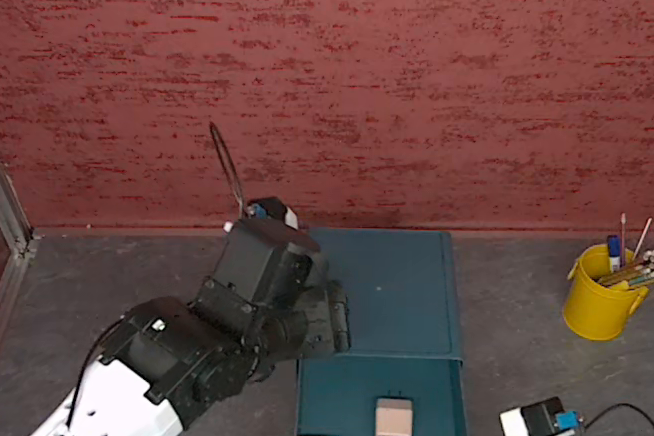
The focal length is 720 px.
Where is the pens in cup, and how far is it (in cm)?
(639, 264), 97.2 cm
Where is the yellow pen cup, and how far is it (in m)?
(596, 310), 1.059 m
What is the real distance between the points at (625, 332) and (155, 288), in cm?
73.6
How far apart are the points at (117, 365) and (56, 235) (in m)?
0.839
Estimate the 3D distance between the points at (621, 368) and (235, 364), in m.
0.752
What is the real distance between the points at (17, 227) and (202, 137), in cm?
38.0
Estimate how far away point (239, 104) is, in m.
1.066
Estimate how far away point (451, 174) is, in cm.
117.6
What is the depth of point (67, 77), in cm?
103.6
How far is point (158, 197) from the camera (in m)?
1.214
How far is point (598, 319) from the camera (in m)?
1.086
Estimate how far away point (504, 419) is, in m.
0.637
